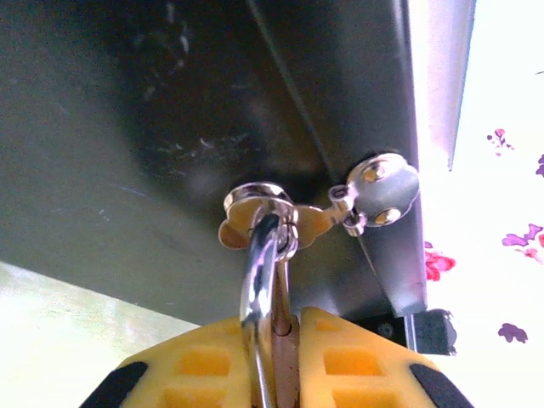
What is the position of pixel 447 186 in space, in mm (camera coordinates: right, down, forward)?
(375, -37, 709)

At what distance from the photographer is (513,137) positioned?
2.274ft

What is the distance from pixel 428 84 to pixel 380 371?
0.253m

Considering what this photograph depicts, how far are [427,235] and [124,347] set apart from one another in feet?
2.191

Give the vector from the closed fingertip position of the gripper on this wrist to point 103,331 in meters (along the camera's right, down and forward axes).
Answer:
(-0.068, 0.021, 0.036)

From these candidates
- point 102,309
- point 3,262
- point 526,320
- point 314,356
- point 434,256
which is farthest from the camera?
point 434,256

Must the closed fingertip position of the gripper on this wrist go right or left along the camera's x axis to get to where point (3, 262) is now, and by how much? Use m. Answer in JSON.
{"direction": "left", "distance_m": 0.086}

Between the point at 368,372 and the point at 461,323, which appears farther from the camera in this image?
the point at 461,323

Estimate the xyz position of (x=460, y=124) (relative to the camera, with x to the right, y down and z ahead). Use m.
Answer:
(0.161, -0.068, 0.284)

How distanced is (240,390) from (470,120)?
33.47 inches

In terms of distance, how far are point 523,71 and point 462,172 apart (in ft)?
0.777

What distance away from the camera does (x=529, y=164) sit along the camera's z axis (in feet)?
2.169

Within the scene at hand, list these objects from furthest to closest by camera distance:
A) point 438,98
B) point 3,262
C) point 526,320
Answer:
point 526,320 > point 438,98 > point 3,262

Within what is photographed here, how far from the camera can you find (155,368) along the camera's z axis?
0.062 m

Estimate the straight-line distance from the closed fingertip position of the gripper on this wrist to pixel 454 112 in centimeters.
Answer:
25.6

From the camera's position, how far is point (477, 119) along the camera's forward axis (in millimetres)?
738

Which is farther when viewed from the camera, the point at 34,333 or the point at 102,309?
the point at 102,309

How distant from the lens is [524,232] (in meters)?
0.621

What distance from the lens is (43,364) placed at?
4.31 inches

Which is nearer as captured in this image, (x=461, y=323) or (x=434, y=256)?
(x=461, y=323)

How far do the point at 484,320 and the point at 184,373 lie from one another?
0.681m

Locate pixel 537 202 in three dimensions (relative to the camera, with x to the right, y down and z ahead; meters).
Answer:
(0.508, -0.002, 0.632)

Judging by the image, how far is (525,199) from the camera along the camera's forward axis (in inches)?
25.24

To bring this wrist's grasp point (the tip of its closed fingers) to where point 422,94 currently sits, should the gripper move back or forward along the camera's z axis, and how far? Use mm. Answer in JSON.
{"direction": "forward", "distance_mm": 177}

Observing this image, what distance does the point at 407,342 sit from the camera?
17.7cm

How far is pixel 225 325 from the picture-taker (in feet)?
0.260
